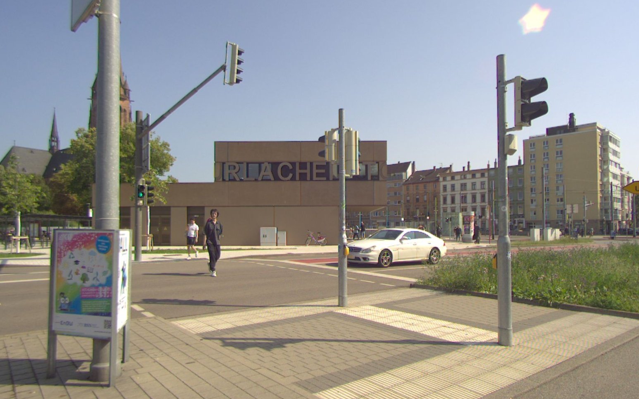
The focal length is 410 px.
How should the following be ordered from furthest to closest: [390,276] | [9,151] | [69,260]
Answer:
[9,151] → [390,276] → [69,260]

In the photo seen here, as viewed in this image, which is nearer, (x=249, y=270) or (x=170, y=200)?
(x=249, y=270)

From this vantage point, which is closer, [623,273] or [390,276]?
[623,273]

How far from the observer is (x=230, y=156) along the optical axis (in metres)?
30.5

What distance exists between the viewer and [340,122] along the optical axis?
7.51m

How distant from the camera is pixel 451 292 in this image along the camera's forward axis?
854 cm

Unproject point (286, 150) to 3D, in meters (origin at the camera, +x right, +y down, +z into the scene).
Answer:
(-2.49, -3.52, 30.56)

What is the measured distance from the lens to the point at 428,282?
9496 mm

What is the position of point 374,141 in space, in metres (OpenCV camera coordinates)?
(4.14, -4.14, 30.61)

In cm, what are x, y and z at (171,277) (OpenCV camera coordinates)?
(-386, 196, 1057)

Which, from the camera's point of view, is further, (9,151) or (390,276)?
(9,151)

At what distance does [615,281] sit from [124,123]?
7826 cm

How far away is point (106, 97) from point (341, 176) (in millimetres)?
4514

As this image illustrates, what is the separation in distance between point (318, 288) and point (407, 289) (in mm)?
2006

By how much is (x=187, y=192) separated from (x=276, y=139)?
763 centimetres

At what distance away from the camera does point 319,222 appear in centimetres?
3024

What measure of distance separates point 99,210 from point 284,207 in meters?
26.8

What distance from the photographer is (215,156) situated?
30519mm

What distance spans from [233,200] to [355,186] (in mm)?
9167

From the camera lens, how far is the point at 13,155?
23.7 m

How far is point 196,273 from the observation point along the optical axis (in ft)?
37.2

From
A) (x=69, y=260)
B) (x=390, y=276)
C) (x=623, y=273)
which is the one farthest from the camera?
(x=390, y=276)

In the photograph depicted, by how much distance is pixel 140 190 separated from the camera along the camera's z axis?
1727 centimetres
